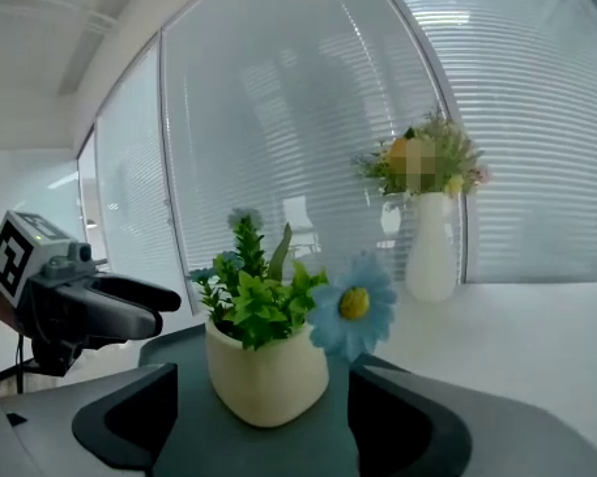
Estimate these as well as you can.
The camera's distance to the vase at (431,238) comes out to 34.6 cm.
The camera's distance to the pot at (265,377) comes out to 11.7 cm.
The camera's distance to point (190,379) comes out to 17.0 cm.
